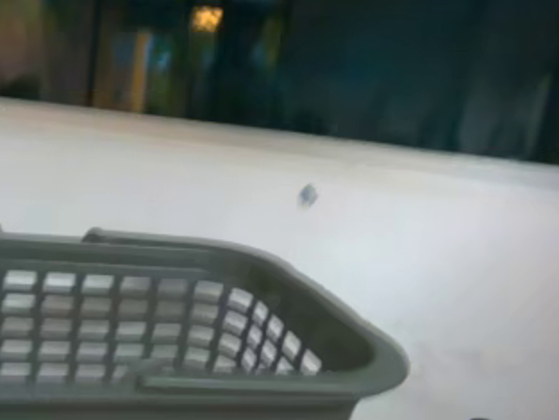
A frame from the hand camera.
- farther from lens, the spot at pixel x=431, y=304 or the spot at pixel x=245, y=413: spot at pixel x=431, y=304
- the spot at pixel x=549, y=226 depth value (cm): 64
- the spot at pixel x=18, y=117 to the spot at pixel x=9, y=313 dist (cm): 26
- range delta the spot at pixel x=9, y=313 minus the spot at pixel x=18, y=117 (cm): -14
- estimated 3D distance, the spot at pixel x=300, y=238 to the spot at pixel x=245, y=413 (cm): 37
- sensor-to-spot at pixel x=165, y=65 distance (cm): 66
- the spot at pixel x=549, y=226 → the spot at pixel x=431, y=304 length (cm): 14
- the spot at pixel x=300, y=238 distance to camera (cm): 65
